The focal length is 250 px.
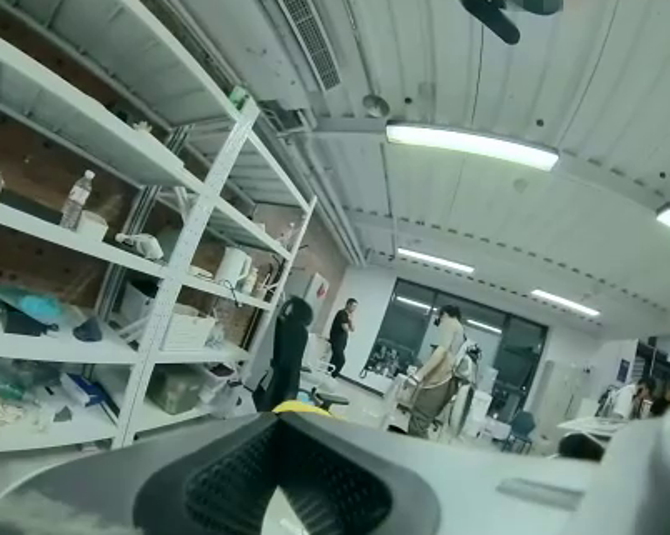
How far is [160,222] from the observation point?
137.7cm

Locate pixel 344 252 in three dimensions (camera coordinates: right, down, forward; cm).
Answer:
(18.7, -29.7, 507.6)

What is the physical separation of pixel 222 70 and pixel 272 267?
5.786ft

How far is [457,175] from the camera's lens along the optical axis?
2557 mm

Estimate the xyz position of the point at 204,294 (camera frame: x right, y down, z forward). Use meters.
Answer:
(-1.098, 0.223, 1.924)

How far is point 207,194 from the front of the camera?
1.036 metres

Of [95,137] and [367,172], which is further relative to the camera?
[367,172]

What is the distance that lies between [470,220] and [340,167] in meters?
1.788

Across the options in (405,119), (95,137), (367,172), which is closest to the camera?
(95,137)

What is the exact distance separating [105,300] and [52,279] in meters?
0.333

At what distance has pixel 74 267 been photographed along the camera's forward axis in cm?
91.3

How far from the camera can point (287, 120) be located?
2.137 m

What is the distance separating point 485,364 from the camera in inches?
193.90

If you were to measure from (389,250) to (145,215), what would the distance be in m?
4.502

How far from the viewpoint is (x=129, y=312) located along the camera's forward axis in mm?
1159

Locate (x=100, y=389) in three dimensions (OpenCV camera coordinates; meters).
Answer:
(-1.321, 0.714, 0.953)

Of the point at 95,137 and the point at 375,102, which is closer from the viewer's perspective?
the point at 95,137

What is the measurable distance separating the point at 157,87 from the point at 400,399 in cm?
309.9

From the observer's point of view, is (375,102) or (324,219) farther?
(324,219)

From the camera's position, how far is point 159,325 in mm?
920

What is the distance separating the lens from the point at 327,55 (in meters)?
1.417

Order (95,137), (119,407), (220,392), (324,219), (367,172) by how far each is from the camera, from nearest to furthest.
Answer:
(95,137) < (119,407) < (220,392) < (367,172) < (324,219)

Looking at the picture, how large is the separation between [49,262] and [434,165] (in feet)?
10.492
